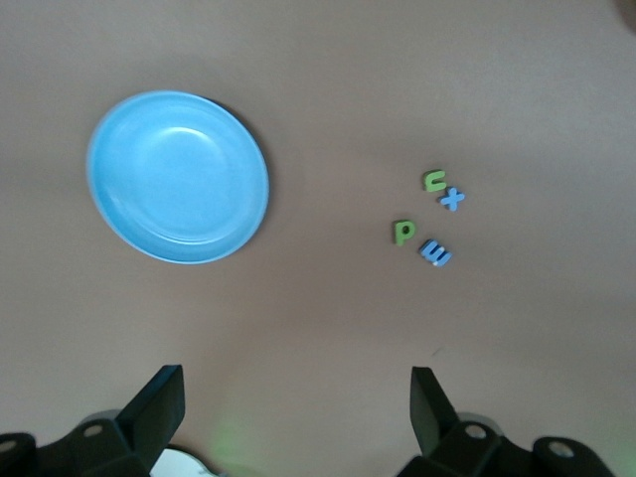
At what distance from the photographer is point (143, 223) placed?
1.539ft

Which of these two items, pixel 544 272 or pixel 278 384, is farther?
pixel 278 384

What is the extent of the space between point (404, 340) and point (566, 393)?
299 mm

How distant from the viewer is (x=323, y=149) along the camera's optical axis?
0.452 metres

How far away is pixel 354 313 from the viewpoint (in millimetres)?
539

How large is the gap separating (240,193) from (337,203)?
118 mm

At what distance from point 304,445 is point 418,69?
0.581 meters

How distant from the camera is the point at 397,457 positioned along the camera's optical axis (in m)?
0.651

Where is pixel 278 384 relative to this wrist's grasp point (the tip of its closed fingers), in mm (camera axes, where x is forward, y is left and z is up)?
(415, 54, -151)

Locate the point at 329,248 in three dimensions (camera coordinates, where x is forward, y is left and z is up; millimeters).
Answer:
(501, -11, -8)

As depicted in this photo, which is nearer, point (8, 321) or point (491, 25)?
point (491, 25)

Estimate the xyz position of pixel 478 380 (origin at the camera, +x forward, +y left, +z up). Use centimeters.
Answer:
(59.5, -24.4, -21.3)

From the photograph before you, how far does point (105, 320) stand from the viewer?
525 millimetres

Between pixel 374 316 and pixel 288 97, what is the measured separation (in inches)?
12.16

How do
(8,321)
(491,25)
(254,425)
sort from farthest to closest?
(254,425), (8,321), (491,25)

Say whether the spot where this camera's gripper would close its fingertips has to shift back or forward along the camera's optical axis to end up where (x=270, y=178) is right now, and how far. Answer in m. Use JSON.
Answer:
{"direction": "forward", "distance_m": 0.298}

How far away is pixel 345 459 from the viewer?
0.646m

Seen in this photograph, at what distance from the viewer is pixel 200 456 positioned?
2.062 feet

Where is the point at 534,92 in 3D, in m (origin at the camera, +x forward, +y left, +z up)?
(0.440, -0.245, 0.173)

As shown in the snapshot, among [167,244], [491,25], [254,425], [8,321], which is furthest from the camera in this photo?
[254,425]

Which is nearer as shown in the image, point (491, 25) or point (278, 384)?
point (491, 25)

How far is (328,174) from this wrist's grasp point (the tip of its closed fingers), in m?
0.333

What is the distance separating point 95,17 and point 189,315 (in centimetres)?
36.2

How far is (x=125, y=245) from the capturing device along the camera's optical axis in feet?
1.593

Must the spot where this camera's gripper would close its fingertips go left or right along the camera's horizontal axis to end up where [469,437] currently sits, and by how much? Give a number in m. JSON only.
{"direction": "right", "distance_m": 0.050}

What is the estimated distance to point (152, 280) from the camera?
0.505 meters

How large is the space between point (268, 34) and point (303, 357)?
0.420 meters
